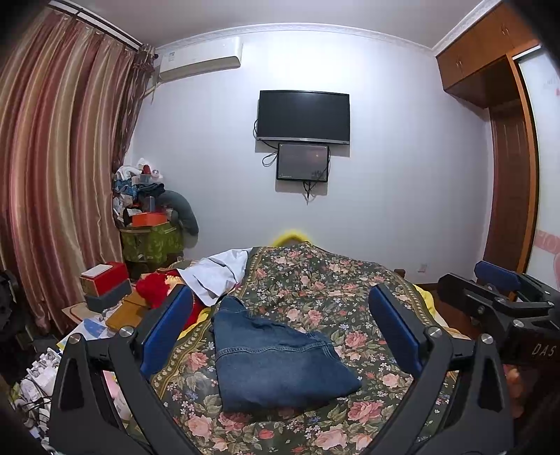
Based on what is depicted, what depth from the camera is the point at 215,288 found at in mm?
765

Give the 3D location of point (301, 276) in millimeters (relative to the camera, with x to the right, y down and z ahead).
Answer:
(86, 217, 894)

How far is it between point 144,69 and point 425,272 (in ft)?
11.716

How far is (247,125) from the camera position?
1.668 m

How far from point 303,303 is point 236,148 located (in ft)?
4.721

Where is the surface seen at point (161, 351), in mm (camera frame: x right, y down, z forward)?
(-53, 55, 72)

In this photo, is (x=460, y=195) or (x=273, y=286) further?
(x=460, y=195)

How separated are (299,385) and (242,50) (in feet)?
7.629

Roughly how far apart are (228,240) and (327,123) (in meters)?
1.305

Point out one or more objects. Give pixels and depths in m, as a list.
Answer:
- folded blue jeans [277,361]: 0.375 m
- big flowery blanket [326,291]: 0.797 m

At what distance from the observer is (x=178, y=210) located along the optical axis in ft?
5.449

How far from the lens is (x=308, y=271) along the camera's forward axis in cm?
92.5

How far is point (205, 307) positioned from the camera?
2.287 feet

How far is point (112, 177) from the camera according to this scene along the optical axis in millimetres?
1508

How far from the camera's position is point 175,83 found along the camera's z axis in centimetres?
163.9

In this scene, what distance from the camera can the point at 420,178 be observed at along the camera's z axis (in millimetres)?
1600

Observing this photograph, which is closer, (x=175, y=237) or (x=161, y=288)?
(x=161, y=288)

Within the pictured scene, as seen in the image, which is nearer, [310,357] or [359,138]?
[310,357]
